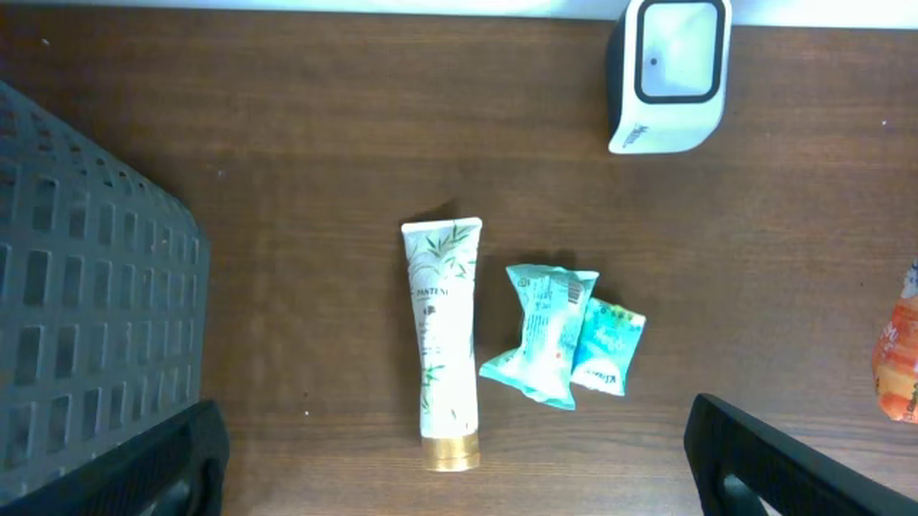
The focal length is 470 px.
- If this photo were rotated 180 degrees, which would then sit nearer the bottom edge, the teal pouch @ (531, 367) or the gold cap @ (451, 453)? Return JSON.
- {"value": "the teal pouch"}
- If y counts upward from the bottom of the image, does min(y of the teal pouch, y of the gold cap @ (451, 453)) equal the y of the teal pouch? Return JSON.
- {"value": "no"}
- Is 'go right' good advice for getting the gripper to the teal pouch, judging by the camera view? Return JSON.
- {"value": "yes"}
